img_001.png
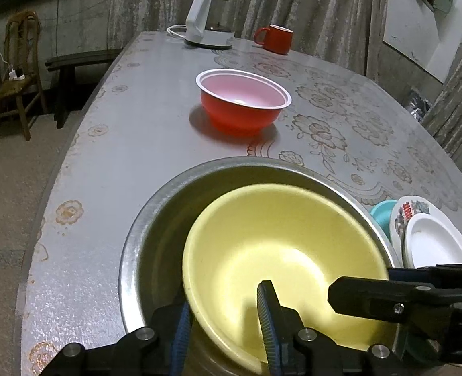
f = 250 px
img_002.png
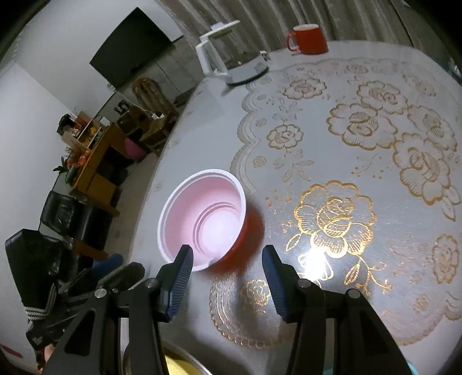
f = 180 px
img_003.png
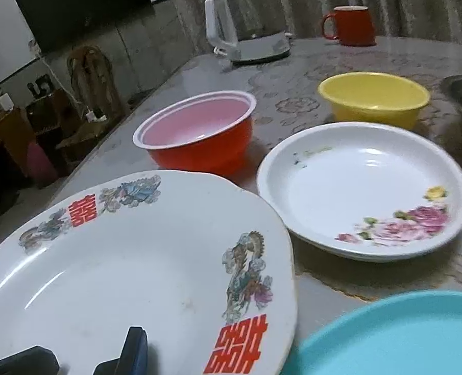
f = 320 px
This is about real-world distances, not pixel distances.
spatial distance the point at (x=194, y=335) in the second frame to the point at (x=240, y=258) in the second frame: 11.6 centimeters
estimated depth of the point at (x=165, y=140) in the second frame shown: 186.7 centimeters
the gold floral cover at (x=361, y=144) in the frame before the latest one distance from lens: 17.6 centimeters
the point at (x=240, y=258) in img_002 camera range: 19.5 centimeters
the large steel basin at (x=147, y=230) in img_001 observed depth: 12.3 centimeters
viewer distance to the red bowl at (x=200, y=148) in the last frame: 24.6 centimeters
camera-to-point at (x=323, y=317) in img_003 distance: 15.5 centimeters
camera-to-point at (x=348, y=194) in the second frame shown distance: 16.4 centimeters
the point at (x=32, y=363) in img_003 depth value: 9.6 centimeters
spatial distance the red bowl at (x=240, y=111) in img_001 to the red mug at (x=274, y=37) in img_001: 58.7 centimeters
